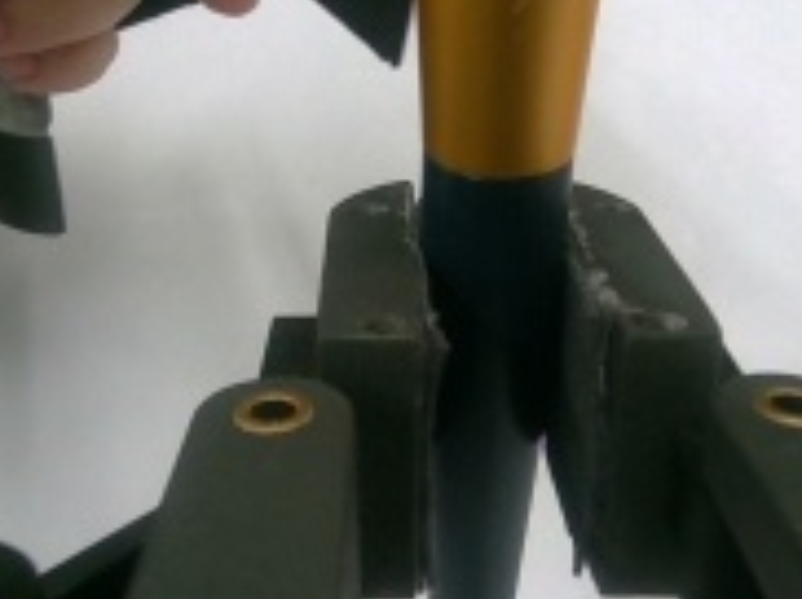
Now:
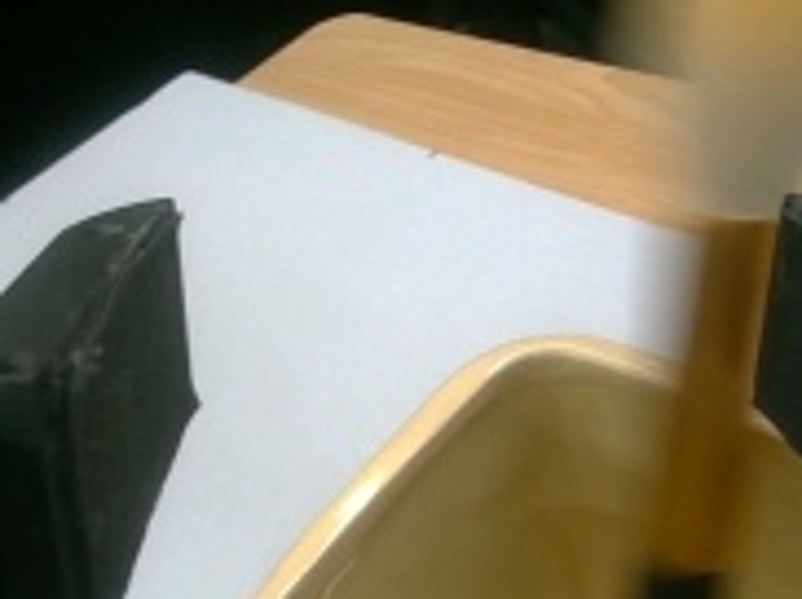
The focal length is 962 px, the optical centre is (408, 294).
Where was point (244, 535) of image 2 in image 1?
out of view
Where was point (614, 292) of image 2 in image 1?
out of view
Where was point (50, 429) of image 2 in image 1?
on the gripper
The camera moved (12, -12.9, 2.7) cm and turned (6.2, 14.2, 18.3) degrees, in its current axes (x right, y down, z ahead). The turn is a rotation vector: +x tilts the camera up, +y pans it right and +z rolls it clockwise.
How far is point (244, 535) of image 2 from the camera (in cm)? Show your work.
Match in image 1: out of view, so can't triangulate
Depth by eye ≈ 28.7 cm
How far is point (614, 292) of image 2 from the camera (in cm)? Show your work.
Match in image 1: out of view, so can't triangulate
Depth by eye ≈ 31.3 cm
